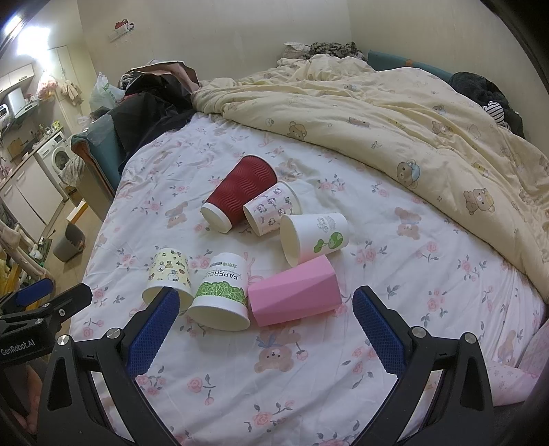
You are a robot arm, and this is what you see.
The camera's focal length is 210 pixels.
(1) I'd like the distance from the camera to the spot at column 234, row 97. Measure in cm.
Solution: around 65.0 centimeters
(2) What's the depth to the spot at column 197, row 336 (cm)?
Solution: around 24.0 centimeters
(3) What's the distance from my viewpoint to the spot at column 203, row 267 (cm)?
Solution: around 31.0 centimeters
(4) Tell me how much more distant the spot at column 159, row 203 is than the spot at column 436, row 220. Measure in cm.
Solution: around 15.0 centimeters
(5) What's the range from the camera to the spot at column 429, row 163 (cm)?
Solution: around 29.1 centimeters
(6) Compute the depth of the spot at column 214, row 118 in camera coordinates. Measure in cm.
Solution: around 76.0 centimeters
